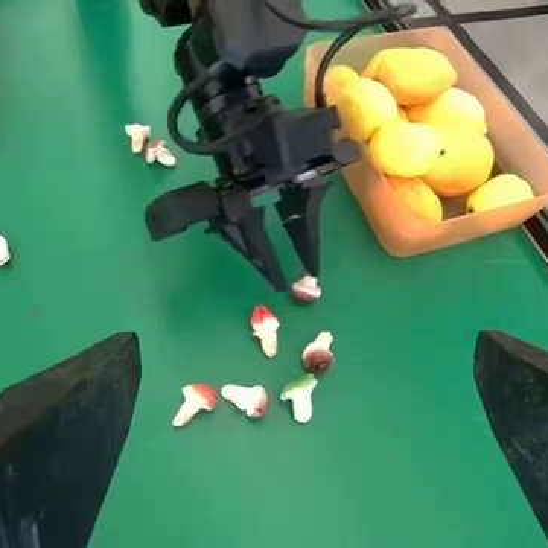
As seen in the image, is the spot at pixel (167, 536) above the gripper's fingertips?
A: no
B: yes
A

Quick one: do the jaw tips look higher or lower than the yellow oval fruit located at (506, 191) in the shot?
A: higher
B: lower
B

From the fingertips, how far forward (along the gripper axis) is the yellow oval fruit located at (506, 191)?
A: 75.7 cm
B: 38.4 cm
B

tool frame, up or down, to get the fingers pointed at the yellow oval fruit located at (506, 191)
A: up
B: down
B

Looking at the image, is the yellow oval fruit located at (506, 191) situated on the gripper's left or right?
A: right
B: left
A

